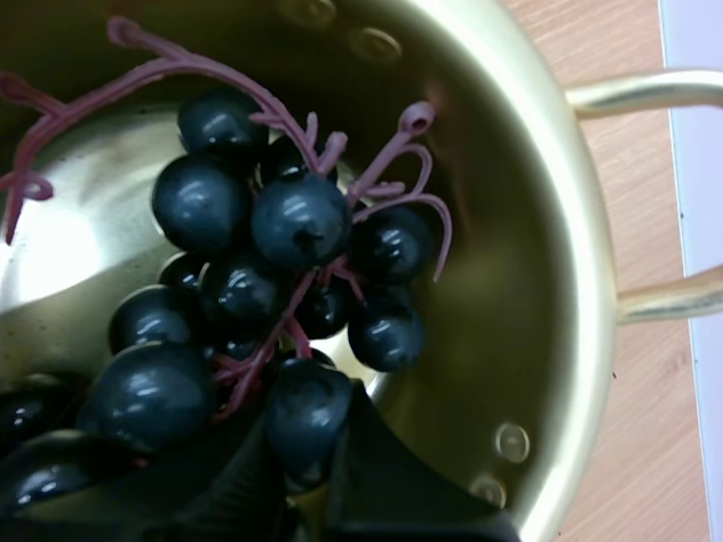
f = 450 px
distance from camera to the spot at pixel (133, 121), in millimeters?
119 millimeters
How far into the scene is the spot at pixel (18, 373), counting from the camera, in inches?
4.8 inches
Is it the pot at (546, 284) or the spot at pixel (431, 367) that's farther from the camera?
The spot at pixel (431, 367)
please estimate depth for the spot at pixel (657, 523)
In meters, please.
0.245 meters
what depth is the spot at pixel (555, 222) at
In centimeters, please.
9.0 centimeters
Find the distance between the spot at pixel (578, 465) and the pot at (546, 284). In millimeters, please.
42 millimeters
